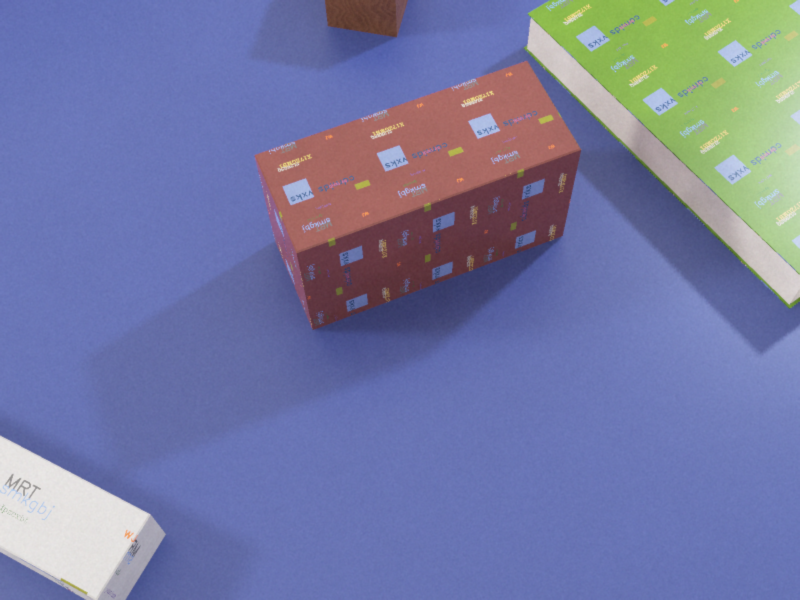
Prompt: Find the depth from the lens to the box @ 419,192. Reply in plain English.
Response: The photo places the box @ 419,192 at a depth of 57 cm.

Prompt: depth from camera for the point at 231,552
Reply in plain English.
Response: The distance from the camera to the point at 231,552 is 58 cm.

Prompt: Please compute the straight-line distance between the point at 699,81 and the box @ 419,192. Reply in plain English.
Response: The straight-line distance between the point at 699,81 and the box @ 419,192 is 22 cm.

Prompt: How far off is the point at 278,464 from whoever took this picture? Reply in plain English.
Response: In this image, the depth of the point at 278,464 is roughly 60 cm.

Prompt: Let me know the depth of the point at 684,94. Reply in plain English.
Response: The z-distance from the camera to the point at 684,94 is 67 cm.

